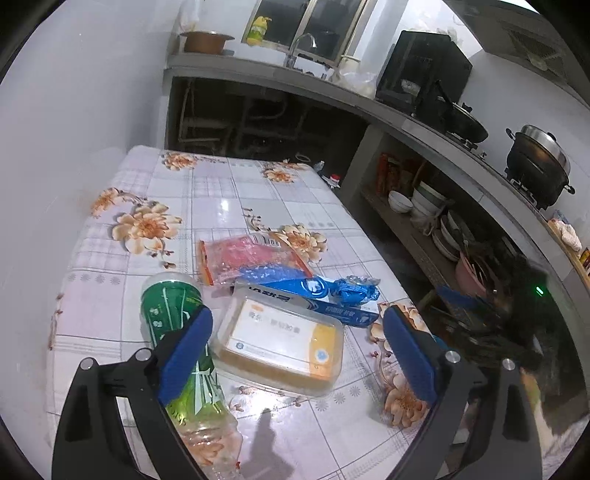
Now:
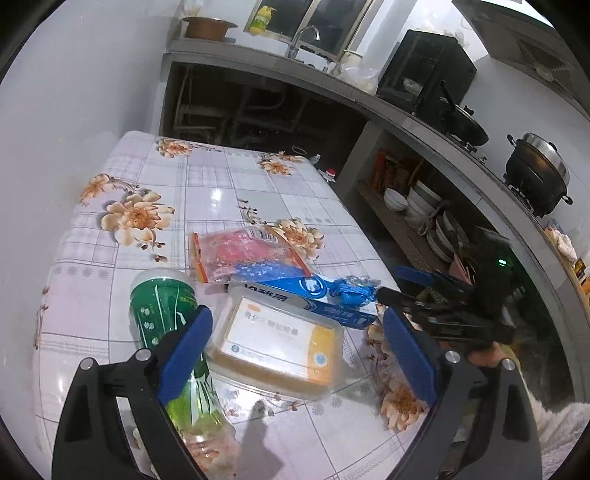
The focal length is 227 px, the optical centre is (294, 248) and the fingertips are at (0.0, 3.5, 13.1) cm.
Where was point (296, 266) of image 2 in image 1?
[298, 268]
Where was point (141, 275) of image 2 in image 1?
[150, 280]
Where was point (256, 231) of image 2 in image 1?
[259, 237]
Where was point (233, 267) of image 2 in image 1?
[238, 270]
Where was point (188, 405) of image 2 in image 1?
[193, 396]
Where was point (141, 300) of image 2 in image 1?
[150, 301]
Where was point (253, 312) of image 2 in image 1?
[257, 312]
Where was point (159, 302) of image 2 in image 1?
[167, 302]
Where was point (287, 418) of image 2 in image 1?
[290, 413]
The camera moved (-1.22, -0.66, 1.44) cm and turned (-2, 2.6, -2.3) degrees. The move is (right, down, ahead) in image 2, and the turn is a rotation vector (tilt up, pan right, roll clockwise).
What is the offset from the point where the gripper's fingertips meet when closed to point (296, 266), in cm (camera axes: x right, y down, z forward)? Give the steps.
Same point in image 1: (298, 268)
Lens distortion: small
With the camera's turn undone = (298, 268) rotated by (2, -2.6, 2.3) degrees = (287, 260)
Disparity in x = 287 - 296 = -9 px, too small to triangulate
Depth ≈ 29.7 cm
Right of the camera = (x - centre x) * depth / focal length = (296 - 294) * 29.7 / 227 = 0.3 cm
Down from the camera = (y - centre y) * depth / focal length = (266 - 248) * 29.7 / 227 = 2.4 cm
From the fingertips = (right, down, depth) - fingertips = (0.3, 2.4, 29.7) - (0.0, 3.5, 13.1) = (0.3, -1.1, 16.6) cm
Between the fingers? no
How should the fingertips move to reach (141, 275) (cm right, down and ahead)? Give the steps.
Same point in image 1: (150, 280)
Lens distortion: too large to triangulate
Depth ≈ 17.0 cm
Right of the camera ≈ -13.9 cm
Down from the camera ≈ 2.5 cm
From the fingertips = (right, down, depth) - fingertips = (-13.9, 2.5, 17.0) - (0.0, 3.5, 13.1) = (-13.9, -1.0, 3.9) cm
Between the fingers? no
